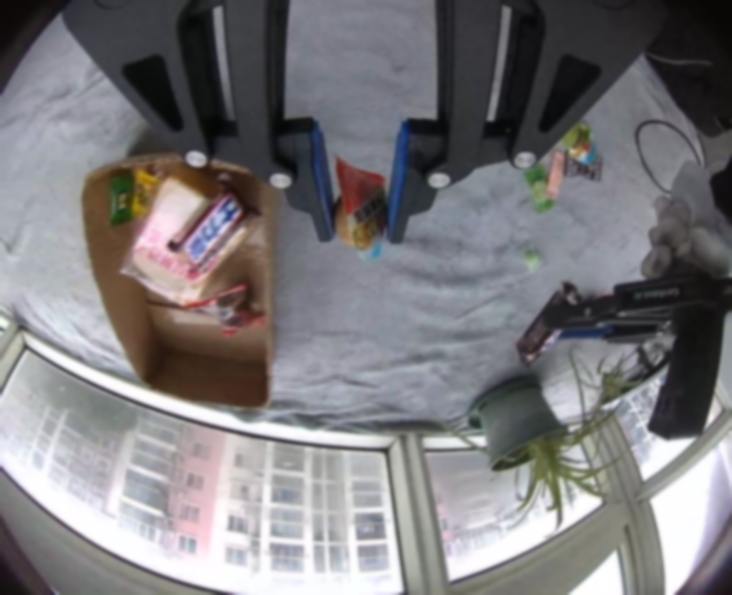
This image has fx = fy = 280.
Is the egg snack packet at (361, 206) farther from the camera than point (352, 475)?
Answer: no
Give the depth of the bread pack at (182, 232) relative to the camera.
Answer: 166 mm
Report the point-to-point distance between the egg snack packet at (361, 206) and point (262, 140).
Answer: 49 mm
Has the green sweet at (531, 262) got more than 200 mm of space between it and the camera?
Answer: yes
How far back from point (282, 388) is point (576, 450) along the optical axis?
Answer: 239 mm
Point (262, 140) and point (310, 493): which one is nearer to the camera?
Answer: point (262, 140)
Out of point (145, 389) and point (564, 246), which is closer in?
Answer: point (564, 246)
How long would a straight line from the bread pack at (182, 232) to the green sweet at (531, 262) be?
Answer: 320 mm
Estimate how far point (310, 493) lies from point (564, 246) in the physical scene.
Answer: 491 mm
